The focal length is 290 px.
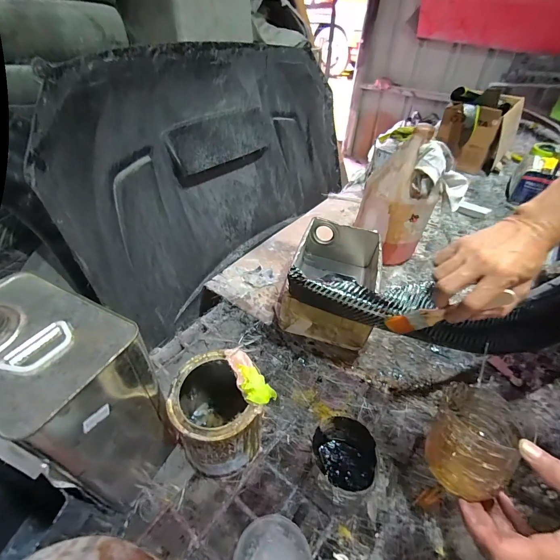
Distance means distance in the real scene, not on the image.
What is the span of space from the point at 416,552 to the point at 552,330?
346mm

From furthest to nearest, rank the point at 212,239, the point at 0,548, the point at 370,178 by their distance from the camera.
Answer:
1. the point at 212,239
2. the point at 370,178
3. the point at 0,548

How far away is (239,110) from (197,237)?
2.236ft

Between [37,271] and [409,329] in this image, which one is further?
[37,271]

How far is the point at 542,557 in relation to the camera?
224 mm

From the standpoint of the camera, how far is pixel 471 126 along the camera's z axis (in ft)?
3.30

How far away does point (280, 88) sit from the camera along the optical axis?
1613mm

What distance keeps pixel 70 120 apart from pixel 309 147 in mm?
1394

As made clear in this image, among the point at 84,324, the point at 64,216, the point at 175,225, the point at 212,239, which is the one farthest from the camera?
the point at 212,239

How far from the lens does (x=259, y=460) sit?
1.283 ft

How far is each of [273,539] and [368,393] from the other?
23.5cm

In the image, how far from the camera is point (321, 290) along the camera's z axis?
0.41 m

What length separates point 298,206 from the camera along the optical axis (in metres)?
1.92

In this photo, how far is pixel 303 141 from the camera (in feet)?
6.12

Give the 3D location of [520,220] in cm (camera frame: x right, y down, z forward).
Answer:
(27.1, -6.7, 32.4)

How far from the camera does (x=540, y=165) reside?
90.3 centimetres

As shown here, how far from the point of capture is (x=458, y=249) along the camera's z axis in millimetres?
331

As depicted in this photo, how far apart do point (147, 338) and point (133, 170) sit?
673mm

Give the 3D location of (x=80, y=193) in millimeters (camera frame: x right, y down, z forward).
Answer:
(-629, -273, 907)

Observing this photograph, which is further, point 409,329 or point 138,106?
point 138,106

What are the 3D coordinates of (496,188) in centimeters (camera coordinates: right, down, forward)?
(77.8, -32.9, 103.4)

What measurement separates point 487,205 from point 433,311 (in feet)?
2.75

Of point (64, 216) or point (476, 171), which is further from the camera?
point (476, 171)
